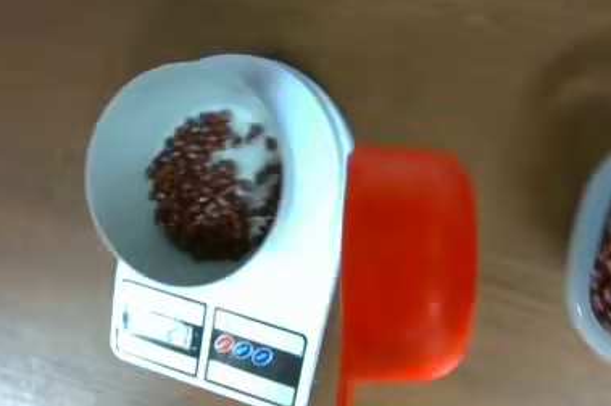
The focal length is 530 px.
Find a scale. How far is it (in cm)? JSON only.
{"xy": [223, 332], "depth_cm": 35.6}
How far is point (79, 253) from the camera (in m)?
0.40
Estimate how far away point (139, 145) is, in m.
0.31
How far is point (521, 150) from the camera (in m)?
0.32
